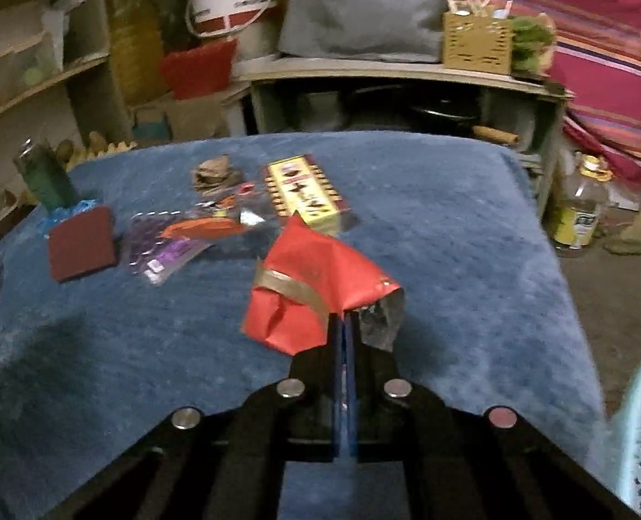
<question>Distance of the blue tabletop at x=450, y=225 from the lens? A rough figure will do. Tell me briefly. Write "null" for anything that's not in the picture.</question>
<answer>That's 272 mm.</answer>
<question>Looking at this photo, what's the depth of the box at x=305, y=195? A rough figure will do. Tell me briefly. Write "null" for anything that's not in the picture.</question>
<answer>304 mm.</answer>
